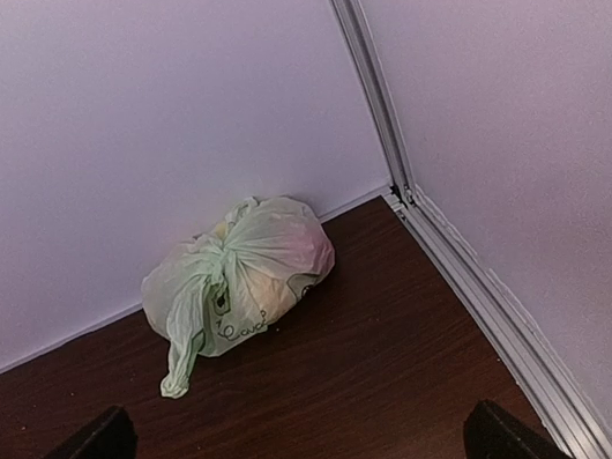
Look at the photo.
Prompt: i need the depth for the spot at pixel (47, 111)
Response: Roughly 459 millimetres.

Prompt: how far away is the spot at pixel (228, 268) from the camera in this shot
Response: Roughly 472 millimetres.

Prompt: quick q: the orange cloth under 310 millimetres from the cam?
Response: Not found.

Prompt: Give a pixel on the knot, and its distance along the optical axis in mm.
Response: (228, 253), 482 millimetres

